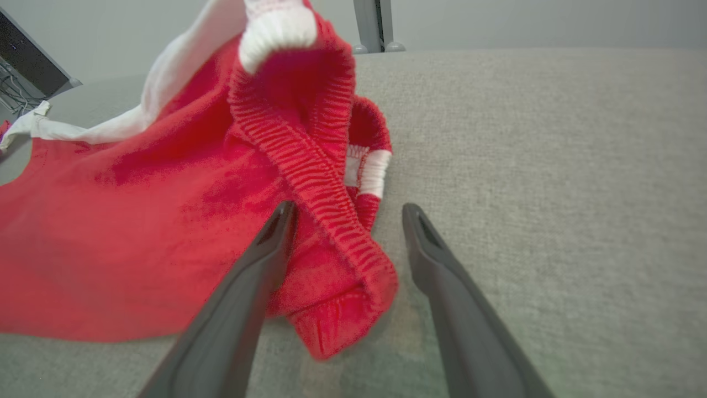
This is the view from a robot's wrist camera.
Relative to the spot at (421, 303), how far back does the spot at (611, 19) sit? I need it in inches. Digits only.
10.3
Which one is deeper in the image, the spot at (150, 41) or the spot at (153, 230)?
spot at (150, 41)
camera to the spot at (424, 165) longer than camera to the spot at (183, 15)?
No
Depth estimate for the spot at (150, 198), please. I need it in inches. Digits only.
5.0
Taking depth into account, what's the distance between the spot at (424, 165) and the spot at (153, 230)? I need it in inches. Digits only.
5.2
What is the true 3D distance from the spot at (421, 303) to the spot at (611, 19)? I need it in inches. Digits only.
20.6
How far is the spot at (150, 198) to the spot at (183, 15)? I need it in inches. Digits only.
24.4
